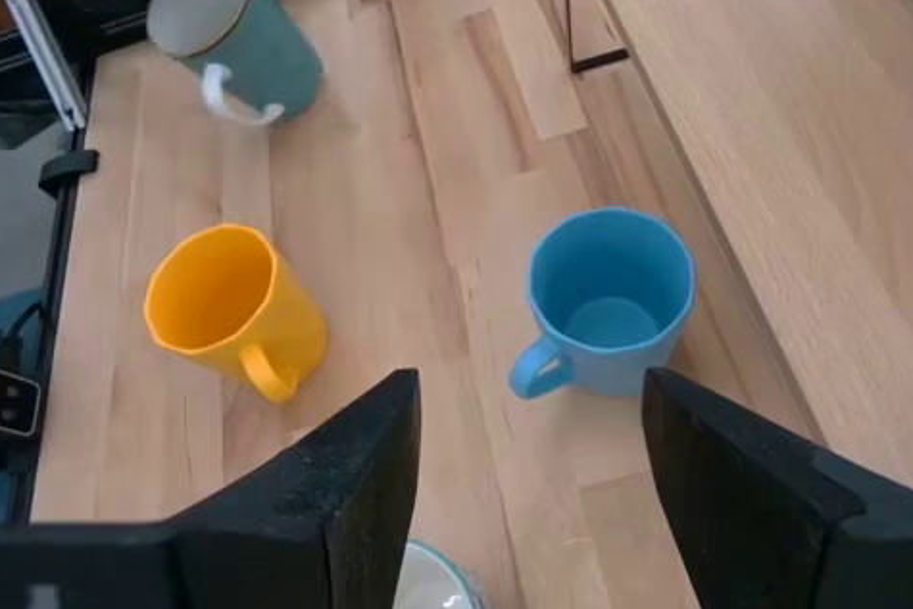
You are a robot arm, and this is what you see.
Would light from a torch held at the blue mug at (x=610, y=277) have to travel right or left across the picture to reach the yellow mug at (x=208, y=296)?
left
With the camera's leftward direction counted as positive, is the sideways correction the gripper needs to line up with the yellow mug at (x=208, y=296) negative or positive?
positive
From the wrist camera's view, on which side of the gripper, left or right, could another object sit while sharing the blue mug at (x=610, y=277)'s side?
right
